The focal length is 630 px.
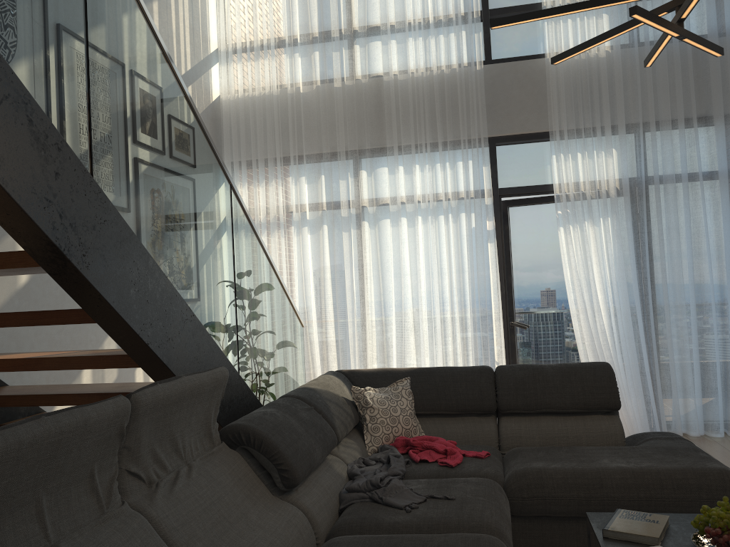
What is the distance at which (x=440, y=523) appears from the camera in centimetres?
221

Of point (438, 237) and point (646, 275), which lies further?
point (438, 237)

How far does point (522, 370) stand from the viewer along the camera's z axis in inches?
141

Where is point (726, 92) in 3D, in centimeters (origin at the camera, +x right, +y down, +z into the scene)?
(277, -139, 484)

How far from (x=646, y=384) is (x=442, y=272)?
1.80 metres

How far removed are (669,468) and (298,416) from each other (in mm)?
1590

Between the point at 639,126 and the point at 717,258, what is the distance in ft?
3.91

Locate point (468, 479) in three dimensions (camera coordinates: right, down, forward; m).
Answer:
(0.43, 0.87, 2.66)

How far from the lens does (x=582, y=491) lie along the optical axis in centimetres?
268

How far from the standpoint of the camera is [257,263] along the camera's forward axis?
3196 mm

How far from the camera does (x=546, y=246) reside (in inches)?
215

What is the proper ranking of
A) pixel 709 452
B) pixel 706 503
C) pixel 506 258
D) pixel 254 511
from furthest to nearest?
pixel 506 258 → pixel 709 452 → pixel 706 503 → pixel 254 511

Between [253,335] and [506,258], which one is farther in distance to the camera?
[506,258]

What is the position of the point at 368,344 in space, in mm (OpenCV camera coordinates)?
(27, 599, 5337)

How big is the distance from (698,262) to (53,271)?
463cm

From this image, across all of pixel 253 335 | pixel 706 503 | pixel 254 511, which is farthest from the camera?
pixel 253 335

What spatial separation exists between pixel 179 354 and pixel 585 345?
11.4 ft

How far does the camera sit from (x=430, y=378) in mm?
3641

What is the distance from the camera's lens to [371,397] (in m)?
3.38

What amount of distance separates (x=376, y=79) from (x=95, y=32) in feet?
12.5

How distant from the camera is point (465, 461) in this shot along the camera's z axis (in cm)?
297

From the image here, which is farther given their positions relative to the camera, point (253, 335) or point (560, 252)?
point (560, 252)

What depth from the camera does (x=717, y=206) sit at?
191 inches
